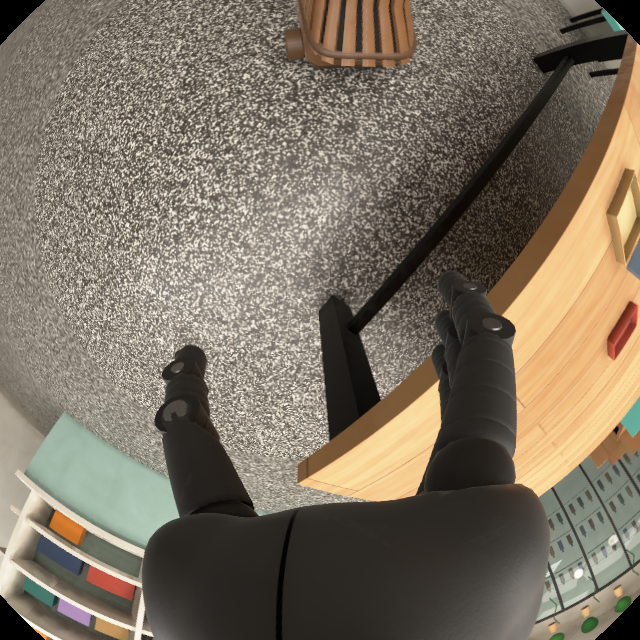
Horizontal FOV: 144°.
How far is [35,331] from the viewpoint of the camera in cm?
106.2

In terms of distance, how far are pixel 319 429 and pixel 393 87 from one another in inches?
71.04

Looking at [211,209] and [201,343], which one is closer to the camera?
[211,209]

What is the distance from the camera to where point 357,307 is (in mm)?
1101

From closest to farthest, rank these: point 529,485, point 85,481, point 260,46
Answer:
1. point 260,46
2. point 529,485
3. point 85,481

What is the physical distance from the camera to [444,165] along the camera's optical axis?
0.815 metres

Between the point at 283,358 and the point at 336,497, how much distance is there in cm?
176.6

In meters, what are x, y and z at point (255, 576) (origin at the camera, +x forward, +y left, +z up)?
(0.019, 0.008, -0.032)

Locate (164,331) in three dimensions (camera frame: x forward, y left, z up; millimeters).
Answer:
(1115, 783, -58)

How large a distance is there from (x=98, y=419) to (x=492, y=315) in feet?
8.448

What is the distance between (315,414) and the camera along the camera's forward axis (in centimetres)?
141.2

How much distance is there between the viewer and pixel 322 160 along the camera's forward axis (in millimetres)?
811

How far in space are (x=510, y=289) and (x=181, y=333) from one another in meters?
1.271

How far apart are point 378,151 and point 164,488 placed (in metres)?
3.009

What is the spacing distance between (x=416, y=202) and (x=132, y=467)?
299.8 centimetres

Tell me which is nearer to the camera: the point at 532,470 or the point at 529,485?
the point at 532,470

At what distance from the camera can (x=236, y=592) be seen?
0.017m

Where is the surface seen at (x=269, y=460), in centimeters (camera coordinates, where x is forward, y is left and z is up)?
(165.1, 37.2, -103.5)

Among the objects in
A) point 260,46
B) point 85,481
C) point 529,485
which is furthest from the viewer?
point 85,481

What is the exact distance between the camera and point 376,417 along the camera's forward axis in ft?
1.232

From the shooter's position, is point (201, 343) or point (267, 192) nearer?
point (267, 192)

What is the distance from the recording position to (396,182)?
855 mm

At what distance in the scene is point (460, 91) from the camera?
641 mm
